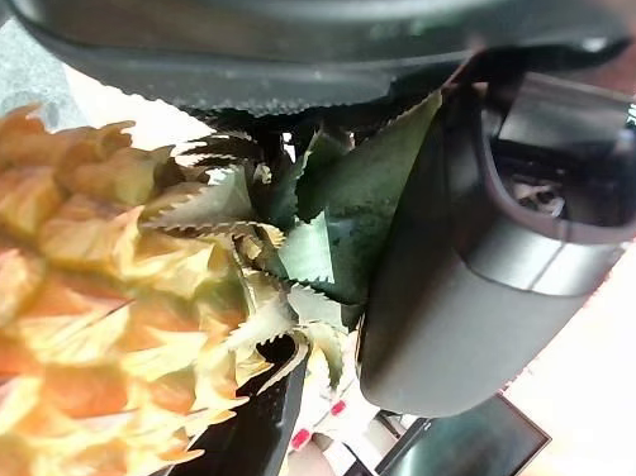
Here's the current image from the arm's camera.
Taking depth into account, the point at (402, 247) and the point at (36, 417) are 76 mm apart.
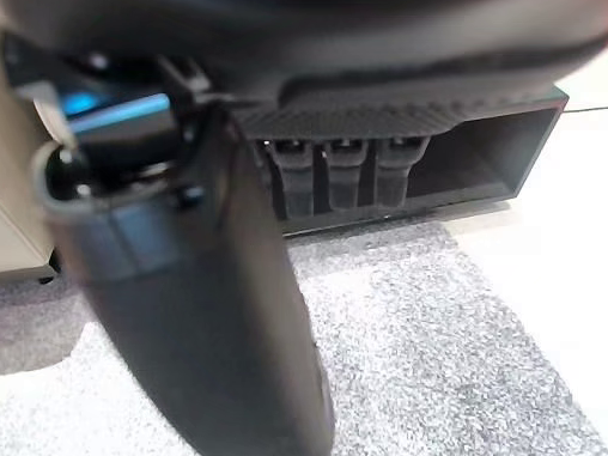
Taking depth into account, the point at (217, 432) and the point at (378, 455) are 390 mm apart.
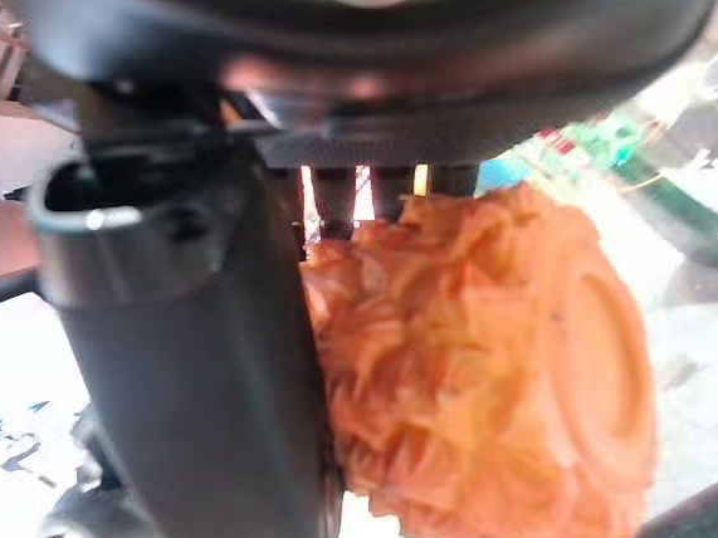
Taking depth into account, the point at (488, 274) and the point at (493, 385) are 19 mm apart.
